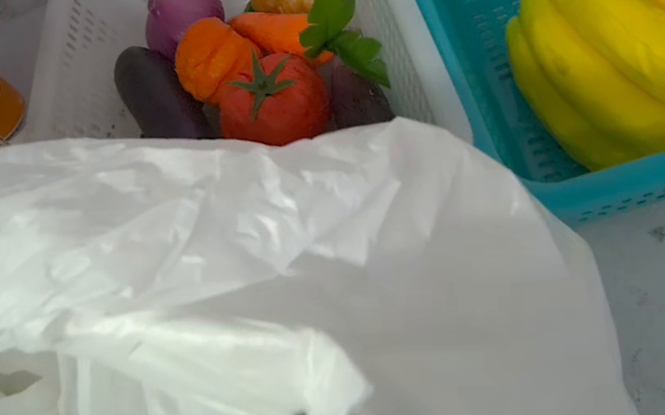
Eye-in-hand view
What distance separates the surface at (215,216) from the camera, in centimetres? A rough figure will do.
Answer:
12 cm
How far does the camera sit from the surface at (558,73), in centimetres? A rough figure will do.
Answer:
32 cm
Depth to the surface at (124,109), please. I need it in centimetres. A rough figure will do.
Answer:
44 cm
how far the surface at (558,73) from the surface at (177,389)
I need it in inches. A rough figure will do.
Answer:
11 in
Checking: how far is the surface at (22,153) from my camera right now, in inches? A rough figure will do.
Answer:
5 in
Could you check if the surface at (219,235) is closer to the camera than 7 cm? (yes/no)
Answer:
no
